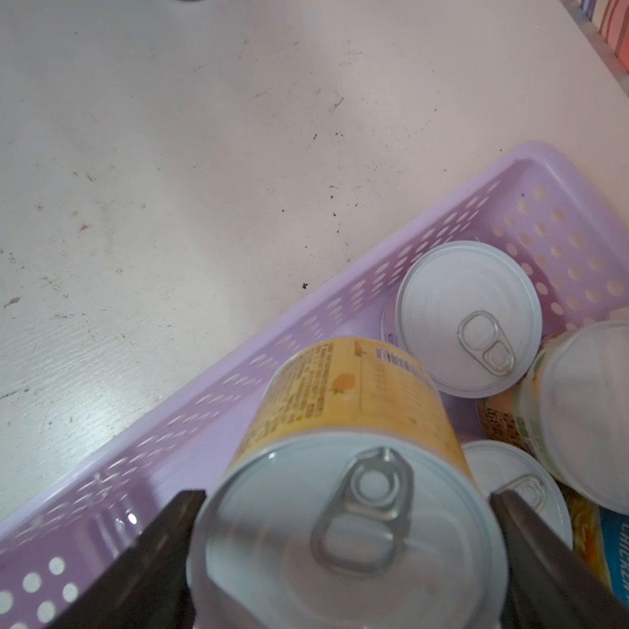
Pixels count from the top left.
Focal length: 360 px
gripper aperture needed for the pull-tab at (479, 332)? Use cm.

about 2 centimeters

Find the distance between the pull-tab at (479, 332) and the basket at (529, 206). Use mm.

about 78 millimeters

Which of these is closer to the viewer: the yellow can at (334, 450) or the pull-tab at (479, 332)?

the yellow can

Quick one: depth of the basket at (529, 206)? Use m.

about 0.20 meters

